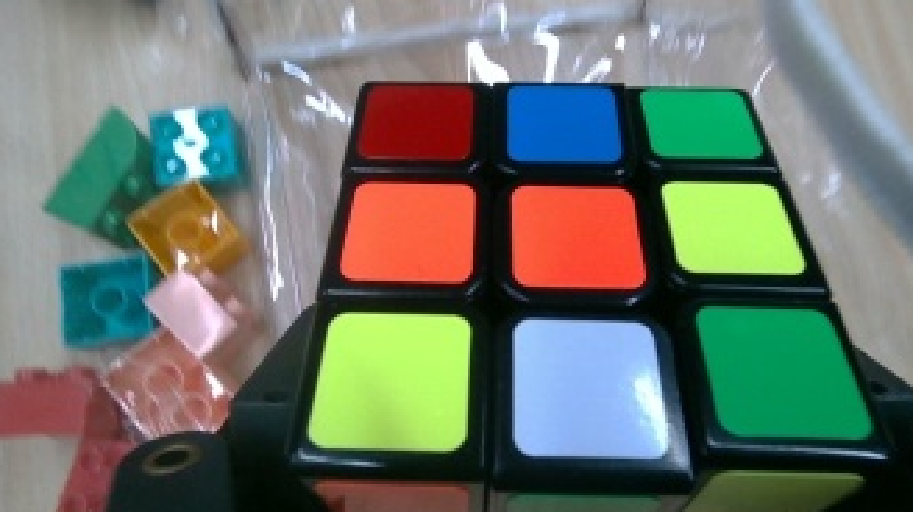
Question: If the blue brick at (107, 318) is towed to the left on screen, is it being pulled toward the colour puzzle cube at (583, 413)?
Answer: no

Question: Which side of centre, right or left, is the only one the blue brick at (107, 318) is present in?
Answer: left

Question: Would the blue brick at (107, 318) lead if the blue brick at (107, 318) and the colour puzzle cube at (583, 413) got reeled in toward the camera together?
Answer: no

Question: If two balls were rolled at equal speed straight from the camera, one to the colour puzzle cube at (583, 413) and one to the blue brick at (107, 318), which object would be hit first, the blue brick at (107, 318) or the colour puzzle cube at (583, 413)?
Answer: the colour puzzle cube

